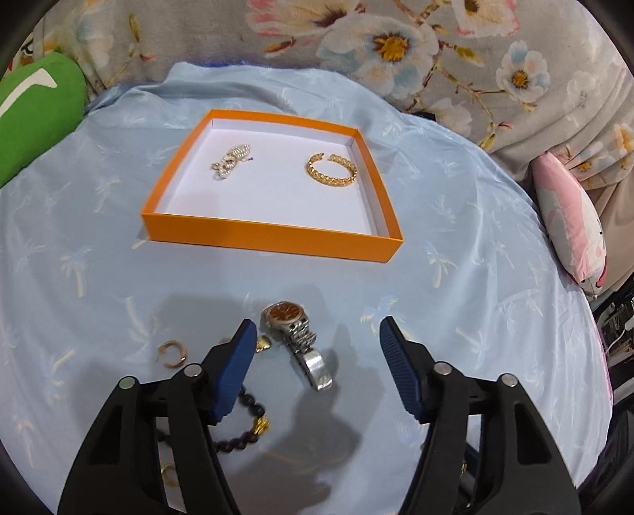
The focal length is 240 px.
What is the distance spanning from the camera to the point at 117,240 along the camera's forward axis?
0.154 meters

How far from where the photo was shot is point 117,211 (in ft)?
0.554

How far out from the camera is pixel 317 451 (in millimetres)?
110

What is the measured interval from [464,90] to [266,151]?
0.445 metres

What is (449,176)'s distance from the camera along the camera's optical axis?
1.097ft

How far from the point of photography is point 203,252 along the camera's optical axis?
172 millimetres

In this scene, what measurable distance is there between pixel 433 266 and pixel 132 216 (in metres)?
0.291

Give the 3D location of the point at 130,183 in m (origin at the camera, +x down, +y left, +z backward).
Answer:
(-0.078, 0.196, -0.192)

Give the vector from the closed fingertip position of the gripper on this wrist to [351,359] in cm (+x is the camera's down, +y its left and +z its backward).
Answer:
(3.4, -2.3, -2.2)

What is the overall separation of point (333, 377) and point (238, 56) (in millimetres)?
495

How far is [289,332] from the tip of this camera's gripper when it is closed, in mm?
23

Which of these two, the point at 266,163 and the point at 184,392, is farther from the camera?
the point at 266,163

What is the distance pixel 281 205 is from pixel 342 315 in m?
0.116

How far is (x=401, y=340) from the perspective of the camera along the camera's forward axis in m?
0.092

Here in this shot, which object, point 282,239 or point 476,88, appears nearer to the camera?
point 282,239

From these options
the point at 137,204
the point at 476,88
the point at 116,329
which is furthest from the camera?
the point at 476,88

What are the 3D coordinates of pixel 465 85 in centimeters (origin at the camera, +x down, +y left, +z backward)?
(-35.9, -31.1, -34.4)

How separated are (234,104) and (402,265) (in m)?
0.329

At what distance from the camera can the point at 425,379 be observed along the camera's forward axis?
0.231ft

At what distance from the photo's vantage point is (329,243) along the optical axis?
18.5 centimetres

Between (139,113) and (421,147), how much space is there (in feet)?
1.540

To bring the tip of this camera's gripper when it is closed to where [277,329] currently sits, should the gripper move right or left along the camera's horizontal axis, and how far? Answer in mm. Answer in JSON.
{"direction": "left", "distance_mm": 24}

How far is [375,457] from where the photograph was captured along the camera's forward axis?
0.368 feet

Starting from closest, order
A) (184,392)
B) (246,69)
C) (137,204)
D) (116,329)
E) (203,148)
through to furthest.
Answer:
1. (184,392)
2. (116,329)
3. (137,204)
4. (203,148)
5. (246,69)

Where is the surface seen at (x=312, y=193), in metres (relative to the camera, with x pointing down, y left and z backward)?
(-0.065, 0.005, -0.243)

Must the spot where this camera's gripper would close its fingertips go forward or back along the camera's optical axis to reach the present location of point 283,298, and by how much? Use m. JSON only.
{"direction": "forward", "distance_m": 0.037}

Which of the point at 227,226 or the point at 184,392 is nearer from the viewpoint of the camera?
the point at 184,392
